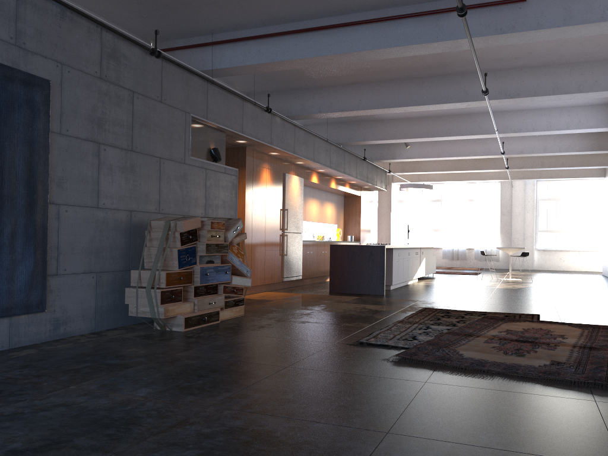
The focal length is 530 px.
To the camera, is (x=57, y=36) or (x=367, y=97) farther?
(x=367, y=97)

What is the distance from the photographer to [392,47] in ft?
21.7

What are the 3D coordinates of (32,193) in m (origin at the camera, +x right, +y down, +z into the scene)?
(-2.71, -0.42, 4.85)

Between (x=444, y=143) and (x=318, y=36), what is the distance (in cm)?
869

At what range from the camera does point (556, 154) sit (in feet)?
46.1

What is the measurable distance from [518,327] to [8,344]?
534 centimetres

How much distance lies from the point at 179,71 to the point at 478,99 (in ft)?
16.5

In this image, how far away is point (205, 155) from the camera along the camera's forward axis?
7688mm

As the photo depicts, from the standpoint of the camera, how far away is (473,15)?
6263 mm

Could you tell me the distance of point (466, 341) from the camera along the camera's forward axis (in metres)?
5.31

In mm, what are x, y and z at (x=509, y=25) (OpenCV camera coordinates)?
(2130, -2492, 6115)

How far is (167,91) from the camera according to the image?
6700mm

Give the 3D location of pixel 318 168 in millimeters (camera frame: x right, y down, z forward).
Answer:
(-183, -1647, 12169)

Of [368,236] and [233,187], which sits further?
[368,236]

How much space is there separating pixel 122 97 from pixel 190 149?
1.50 m

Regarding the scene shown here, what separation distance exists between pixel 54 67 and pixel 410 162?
1427 cm

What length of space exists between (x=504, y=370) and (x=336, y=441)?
6.59 feet

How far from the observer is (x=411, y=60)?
8.53 m

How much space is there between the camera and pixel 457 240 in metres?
23.0

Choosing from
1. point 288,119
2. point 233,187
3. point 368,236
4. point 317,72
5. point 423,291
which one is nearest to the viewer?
point 233,187

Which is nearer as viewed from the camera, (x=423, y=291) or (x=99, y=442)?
(x=99, y=442)

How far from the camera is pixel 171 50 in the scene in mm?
7705

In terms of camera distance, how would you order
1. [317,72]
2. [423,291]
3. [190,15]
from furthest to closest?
[423,291]
[317,72]
[190,15]
